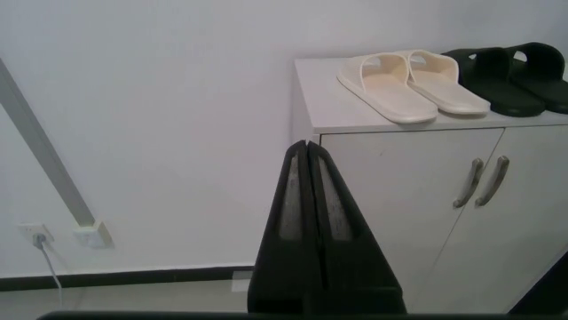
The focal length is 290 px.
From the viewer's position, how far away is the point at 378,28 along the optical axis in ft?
1.65

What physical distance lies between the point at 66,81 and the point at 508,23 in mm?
816

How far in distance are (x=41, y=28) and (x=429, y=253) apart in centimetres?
73.5

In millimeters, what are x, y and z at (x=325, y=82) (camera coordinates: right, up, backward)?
(62, 119, -416)

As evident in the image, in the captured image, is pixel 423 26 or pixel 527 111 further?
pixel 423 26

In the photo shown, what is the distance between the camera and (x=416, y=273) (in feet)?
1.69

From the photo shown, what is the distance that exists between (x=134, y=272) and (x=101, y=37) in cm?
64.1

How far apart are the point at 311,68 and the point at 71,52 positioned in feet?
1.33

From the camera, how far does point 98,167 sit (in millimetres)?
614

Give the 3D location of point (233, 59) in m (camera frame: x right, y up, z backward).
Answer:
(-0.087, 0.187, -0.510)

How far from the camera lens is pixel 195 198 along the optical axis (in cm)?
68.5

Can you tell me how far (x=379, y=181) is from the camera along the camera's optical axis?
363 millimetres

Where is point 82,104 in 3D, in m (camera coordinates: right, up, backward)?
(-0.376, 0.112, -0.532)

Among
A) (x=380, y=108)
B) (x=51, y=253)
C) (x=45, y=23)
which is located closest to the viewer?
(x=380, y=108)

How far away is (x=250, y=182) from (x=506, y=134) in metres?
0.48

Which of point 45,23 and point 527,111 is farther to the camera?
point 45,23

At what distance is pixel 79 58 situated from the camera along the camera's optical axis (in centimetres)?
48.5

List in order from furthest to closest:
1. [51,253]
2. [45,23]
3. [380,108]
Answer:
[51,253] → [45,23] → [380,108]

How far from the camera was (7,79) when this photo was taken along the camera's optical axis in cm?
49.0

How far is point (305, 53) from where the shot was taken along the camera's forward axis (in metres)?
0.52

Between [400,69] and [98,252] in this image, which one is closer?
[400,69]

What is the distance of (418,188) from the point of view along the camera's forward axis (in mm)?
380

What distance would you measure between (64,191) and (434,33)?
82.5 centimetres
